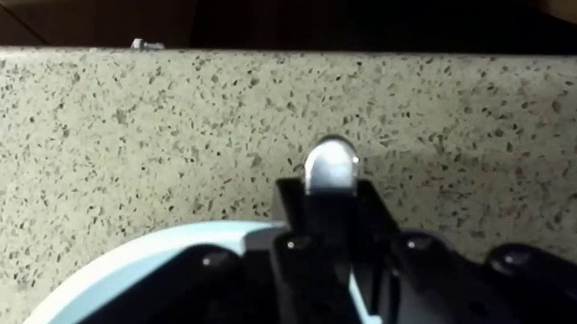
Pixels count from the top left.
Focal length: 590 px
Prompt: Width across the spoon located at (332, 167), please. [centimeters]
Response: 1.4

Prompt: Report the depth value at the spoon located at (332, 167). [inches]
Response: 6.2

